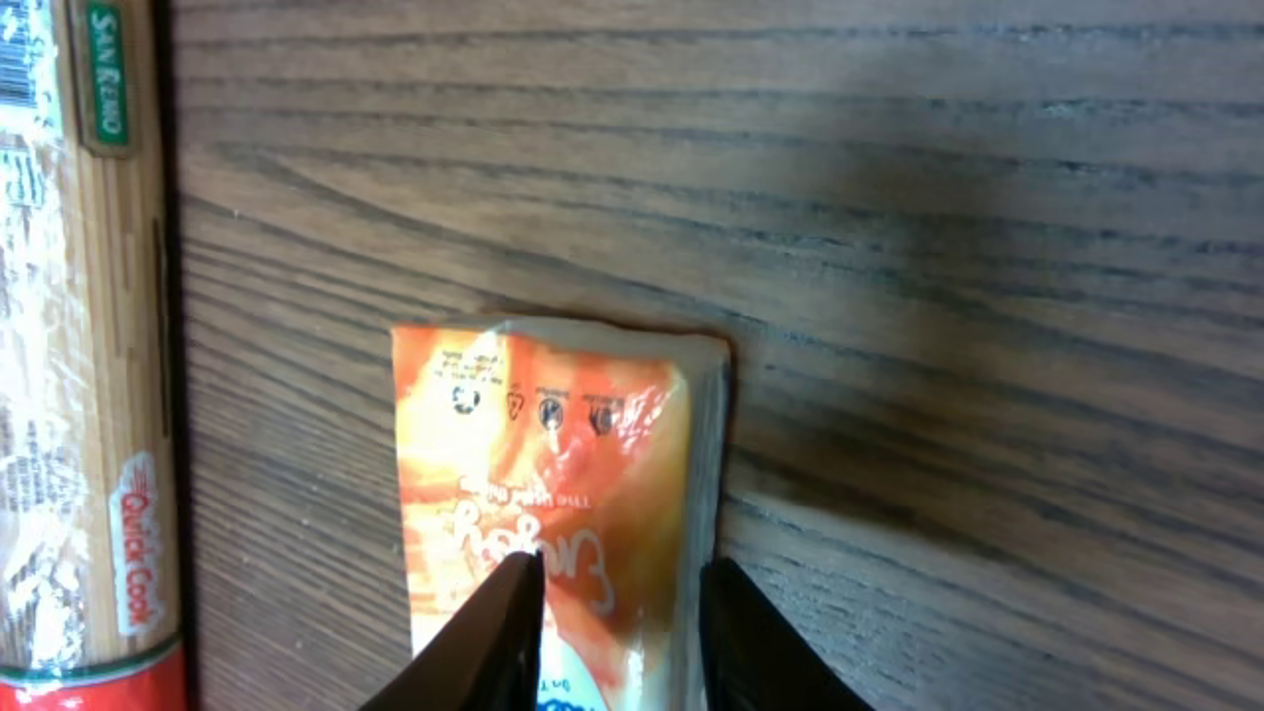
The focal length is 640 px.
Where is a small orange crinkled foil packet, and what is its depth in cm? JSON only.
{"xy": [559, 413], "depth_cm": 9.7}
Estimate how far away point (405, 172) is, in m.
0.126
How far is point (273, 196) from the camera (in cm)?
14.0
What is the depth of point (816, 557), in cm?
11.0
